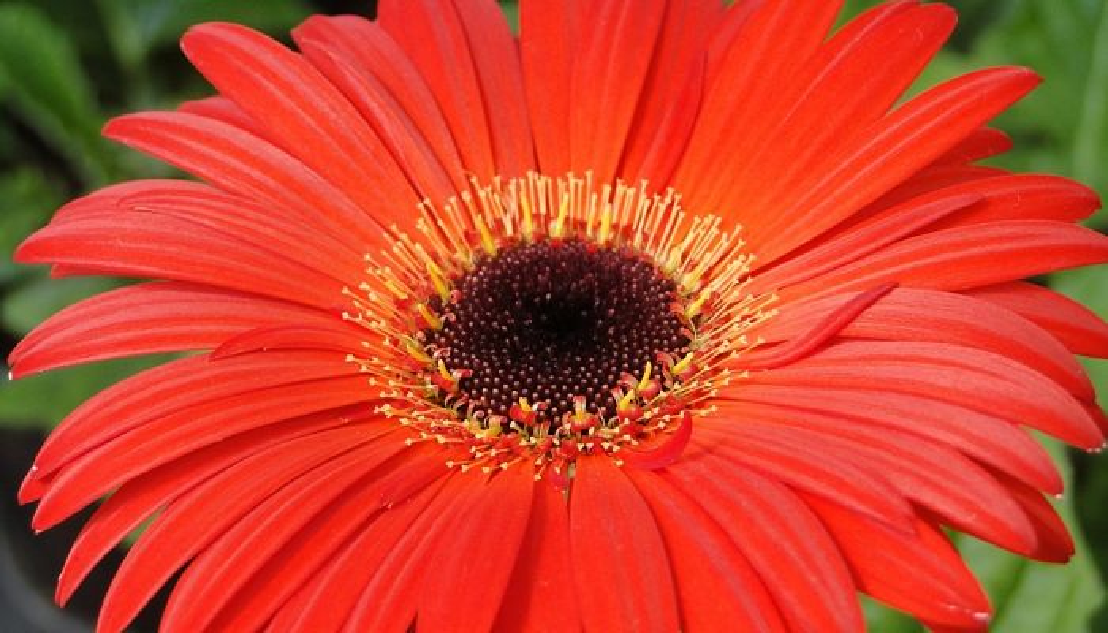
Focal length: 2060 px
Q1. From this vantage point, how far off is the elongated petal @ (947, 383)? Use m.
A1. Roughly 0.16 meters

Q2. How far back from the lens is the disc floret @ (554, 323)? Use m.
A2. Roughly 0.20 meters

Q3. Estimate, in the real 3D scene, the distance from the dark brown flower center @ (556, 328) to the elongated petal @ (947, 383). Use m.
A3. Roughly 0.05 meters

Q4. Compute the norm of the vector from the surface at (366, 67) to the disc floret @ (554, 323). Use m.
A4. Roughly 0.03 meters

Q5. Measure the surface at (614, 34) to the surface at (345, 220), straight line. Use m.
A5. Roughly 0.03 meters

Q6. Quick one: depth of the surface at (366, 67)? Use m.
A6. Roughly 0.19 meters

